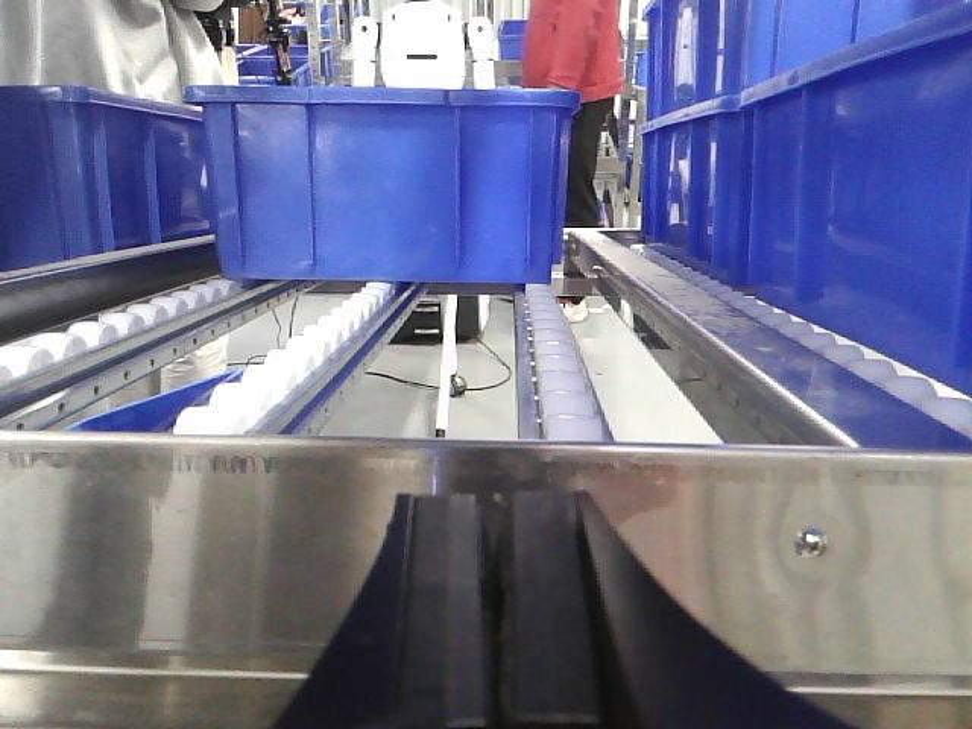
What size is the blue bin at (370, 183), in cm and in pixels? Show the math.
True size ≈ 32.1 cm
Edges: (214, 182), (566, 186)
Apparent size = √((566 − 214)² + (186 − 182)²) = 352 px
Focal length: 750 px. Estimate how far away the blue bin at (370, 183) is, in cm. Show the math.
Depth = focal length × true size ÷ apparent size = 750 × 32.1 ÷ 352 = 68.4 cm
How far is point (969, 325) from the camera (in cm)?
31.6
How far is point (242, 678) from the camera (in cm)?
22.3
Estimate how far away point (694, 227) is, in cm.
82.0
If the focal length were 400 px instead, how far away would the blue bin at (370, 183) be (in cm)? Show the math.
Depth = focal length × true size ÷ apparent size = 400 × 32.1 ÷ 352 = 36.5 cm
